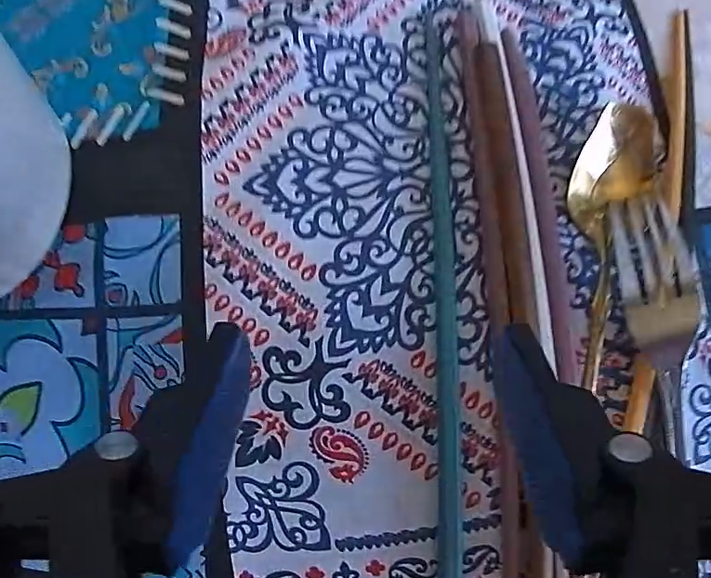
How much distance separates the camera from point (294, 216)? 17.3 cm
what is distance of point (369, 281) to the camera 17.1 cm
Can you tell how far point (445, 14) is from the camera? 19.3 cm
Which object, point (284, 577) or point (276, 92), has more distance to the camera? point (276, 92)
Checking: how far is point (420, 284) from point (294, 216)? 4.4 cm
